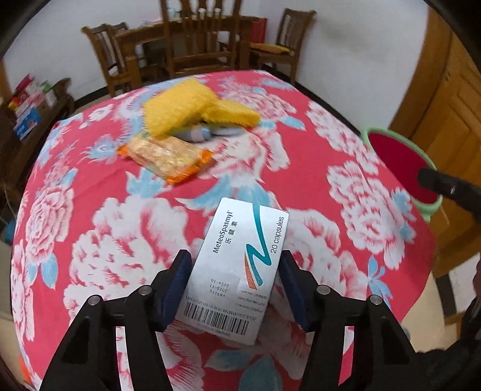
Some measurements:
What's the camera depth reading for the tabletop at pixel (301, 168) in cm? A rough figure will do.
I'd say 19 cm.

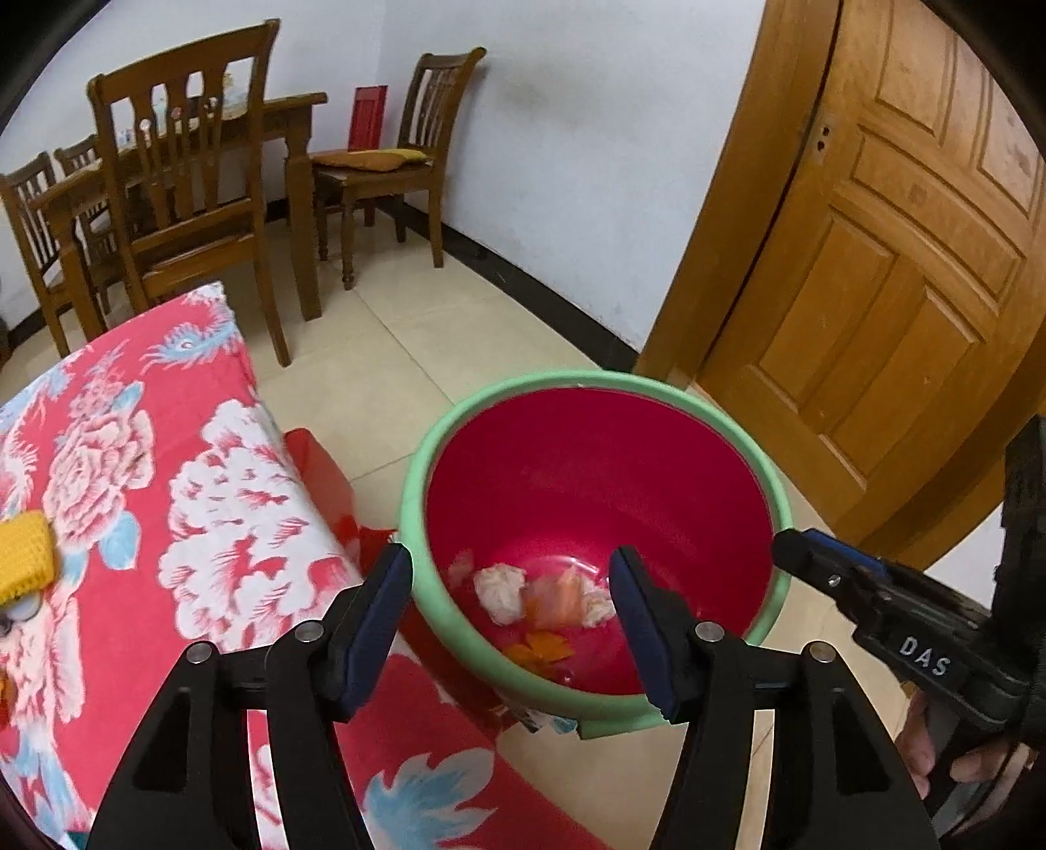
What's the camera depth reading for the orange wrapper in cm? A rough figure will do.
I'd say 37 cm.

